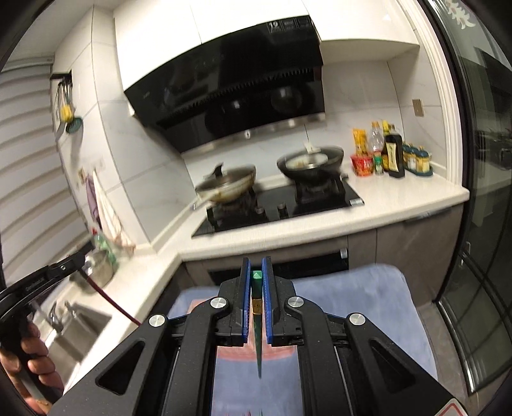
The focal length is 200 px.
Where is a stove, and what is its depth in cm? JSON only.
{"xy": [296, 200], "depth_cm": 89.9}
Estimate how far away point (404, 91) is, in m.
0.731
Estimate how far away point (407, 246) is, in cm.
64.5
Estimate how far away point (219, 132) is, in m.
1.028
